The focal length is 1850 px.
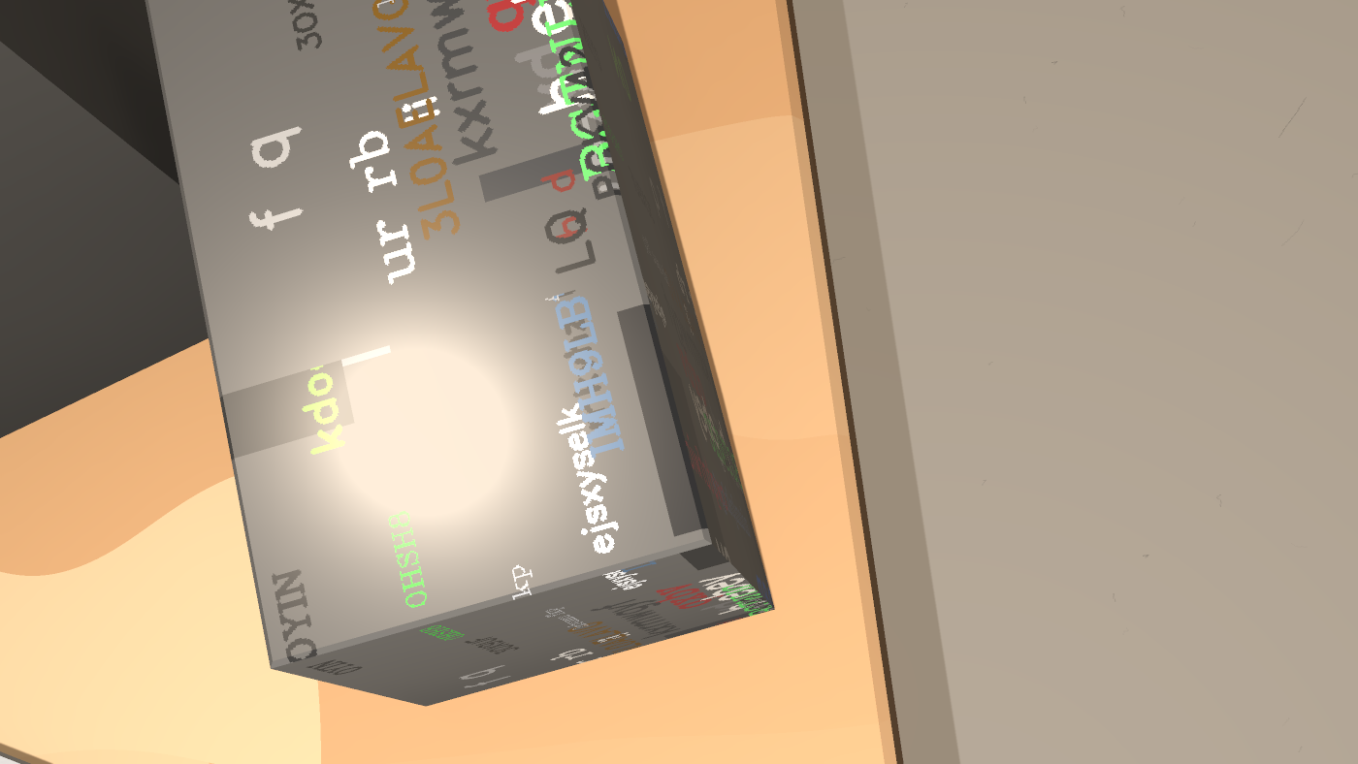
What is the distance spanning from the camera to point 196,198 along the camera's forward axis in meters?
0.278

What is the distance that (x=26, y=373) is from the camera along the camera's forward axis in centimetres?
33.6

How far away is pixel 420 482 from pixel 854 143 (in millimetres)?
1097

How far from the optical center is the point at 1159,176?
1.286 metres

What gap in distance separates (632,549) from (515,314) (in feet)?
0.126

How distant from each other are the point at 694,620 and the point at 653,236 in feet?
0.216

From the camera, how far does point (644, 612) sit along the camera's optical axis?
292mm

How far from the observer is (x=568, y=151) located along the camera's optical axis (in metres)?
0.270

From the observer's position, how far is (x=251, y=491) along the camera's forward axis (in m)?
0.265

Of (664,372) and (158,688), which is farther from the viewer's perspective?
(158,688)

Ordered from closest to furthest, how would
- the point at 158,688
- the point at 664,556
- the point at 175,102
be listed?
the point at 664,556, the point at 175,102, the point at 158,688

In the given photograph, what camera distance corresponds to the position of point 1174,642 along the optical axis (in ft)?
3.967

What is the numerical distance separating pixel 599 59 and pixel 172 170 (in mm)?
71

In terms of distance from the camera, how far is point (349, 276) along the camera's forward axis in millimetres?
271

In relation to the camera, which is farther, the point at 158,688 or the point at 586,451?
the point at 158,688

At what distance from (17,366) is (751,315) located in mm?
133

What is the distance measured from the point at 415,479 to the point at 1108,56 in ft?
3.717

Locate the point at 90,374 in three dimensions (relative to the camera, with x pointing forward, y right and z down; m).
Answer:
(0.348, -0.111, -0.001)

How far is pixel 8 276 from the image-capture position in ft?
0.990

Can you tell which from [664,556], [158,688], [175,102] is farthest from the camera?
[158,688]

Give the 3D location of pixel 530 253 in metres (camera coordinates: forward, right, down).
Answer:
(0.267, -0.022, -0.019)

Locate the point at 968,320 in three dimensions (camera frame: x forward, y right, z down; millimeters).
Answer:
(1284, 201, -43)
